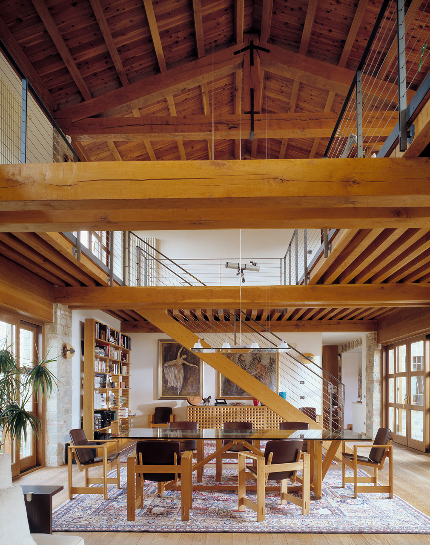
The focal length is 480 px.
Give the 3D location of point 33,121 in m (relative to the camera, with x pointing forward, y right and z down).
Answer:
(6.97, -2.62, -2.18)

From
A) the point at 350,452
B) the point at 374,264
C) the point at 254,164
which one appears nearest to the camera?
the point at 254,164

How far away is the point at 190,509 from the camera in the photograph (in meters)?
5.13

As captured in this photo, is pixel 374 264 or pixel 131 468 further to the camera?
pixel 374 264

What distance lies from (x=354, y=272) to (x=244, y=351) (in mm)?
1884

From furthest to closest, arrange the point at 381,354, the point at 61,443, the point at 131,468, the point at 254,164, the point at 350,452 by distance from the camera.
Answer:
the point at 381,354 > the point at 350,452 > the point at 61,443 > the point at 131,468 > the point at 254,164

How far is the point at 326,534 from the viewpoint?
14.6ft

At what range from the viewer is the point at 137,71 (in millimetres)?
7168

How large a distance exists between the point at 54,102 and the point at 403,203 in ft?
18.0

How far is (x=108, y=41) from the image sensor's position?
250 inches

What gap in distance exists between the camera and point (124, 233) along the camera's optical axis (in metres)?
8.88

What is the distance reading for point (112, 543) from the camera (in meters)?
4.18

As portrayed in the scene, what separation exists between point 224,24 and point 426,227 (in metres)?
4.48

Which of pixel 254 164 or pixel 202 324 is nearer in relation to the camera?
pixel 254 164

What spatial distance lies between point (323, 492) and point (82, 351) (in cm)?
490

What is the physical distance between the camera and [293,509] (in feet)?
17.0

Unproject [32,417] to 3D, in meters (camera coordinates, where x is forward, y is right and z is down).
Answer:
(5.06, -1.90, 1.52)

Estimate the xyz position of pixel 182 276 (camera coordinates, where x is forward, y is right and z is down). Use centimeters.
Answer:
(1201, -82, 9)

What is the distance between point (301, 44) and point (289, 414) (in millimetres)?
6232

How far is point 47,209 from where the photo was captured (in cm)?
365

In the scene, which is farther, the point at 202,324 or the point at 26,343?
the point at 202,324

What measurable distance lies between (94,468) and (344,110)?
6.13 m

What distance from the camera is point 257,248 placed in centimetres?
1229
